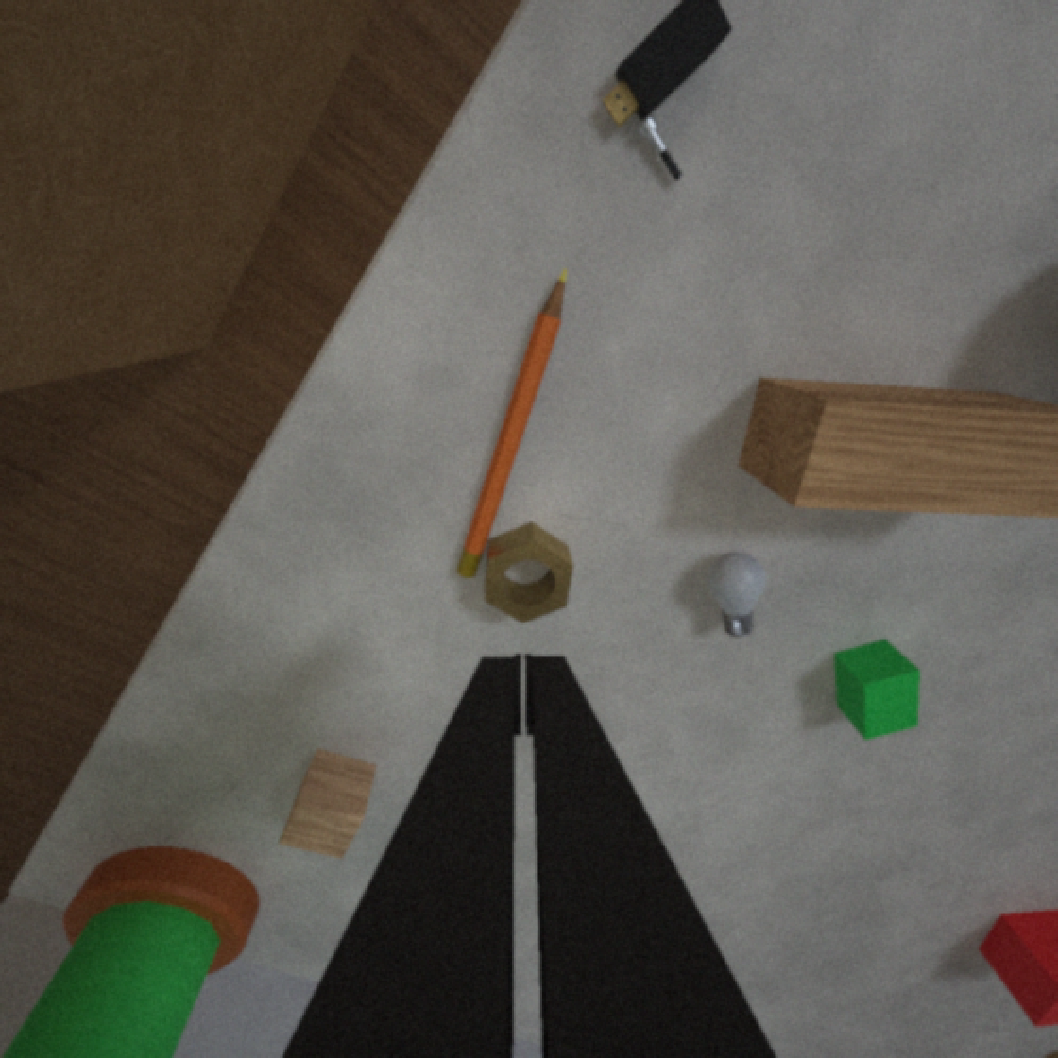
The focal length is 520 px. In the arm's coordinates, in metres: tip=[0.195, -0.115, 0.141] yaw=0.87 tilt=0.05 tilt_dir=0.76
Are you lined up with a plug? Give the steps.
Plug: at (667, 59)
Where the gripper would land: (509, 489)
Gap right in the picture ~ 0.045 m
Gap up in the picture ~ 0.126 m
Picture right, in the arm's axes = (cos(yaw), sin(yaw)) = (cos(0.87), sin(0.87)) = (0.645, 0.764)
Picture up, in the arm's axes = (-sin(yaw), cos(yaw)) = (-0.764, 0.645)
Move = gap right * picture right + gap up * picture up = 0.045 * (0.645, 0.764) + 0.126 * (-0.764, 0.645) = (-0.067, 0.116) m
New position = tip + move = (0.195, -0.115) + (-0.067, 0.116) = (0.128, 0.001) m
Length of the move = sqrt((-0.067)**2 + 0.116**2) = 0.134 m
Lined up (within 0.02 m)? 0.134 >= 0.02, so no
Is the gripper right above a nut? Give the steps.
Nut: at (537, 592)
Where the gripper would land: (509, 489)
Gap right in the picture ~ 0.011 m
Gap up in the picture ~ -0.041 m
Picture right, in the arm's axes = (cos(yaw), sin(yaw)) = (cos(0.87), sin(0.87)) = (0.645, 0.764)
Picture up, in the arm's axes = (-sin(yaw), cos(yaw)) = (-0.764, 0.645)
Move = gap right * picture right + gap up * picture up = 0.011 * (0.645, 0.764) + (-0.041) * (-0.764, 0.645) = (0.038, -0.018) m
New position = tip + move = (0.195, -0.115) + (0.038, -0.018) = (0.233, -0.133) m
Length of the move = sqrt(0.038**2 + (-0.018)**2) = 0.042 m
Lined up (within 0.02 m)? 0.042 >= 0.02, so no
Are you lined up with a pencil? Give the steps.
Pencil: at (512, 429)
Where the gripper would land: (509, 489)
Gap right in the picture ~ 0.002 m
Gap up in the picture ~ 0.025 m
Picture right, in the arm's axes = (cos(yaw), sin(yaw)) = (cos(0.87), sin(0.87)) = (0.645, 0.764)
Picture up, in the arm's axes = (-sin(yaw), cos(yaw)) = (-0.764, 0.645)
Move = gap right * picture right + gap up * picture up = 0.002 * (0.645, 0.764) + 0.025 * (-0.764, 0.645) = (-0.018, 0.018) m
New position = tip + move = (0.195, -0.115) + (-0.018, 0.018) = (0.177, -0.097) m
Length of the move = sqrt((-0.018)**2 + 0.018**2) = 0.025 m
Lined up (within 0.02 m)? 0.025 >= 0.02, so no
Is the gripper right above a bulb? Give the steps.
Bulb: at (735, 590)
Where the gripper would land: (509, 489)
Gap right in the picture ~ 0.086 m
Gap up in the picture ~ -0.036 m
Picture right, in the arm's axes = (cos(yaw), sin(yaw)) = (cos(0.87), sin(0.87)) = (0.645, 0.764)
Picture up, in the arm's axes = (-sin(yaw), cos(yaw)) = (-0.764, 0.645)
Move = gap right * picture right + gap up * picture up = 0.086 * (0.645, 0.764) + (-0.036) * (-0.764, 0.645) = (0.083, 0.042) m
New position = tip + move = (0.195, -0.115) + (0.083, 0.042) = (0.278, -0.073) m
Length of the move = sqrt(0.083**2 + 0.042**2) = 0.093 m
Lined up (within 0.02 m)? 0.093 >= 0.02, so no
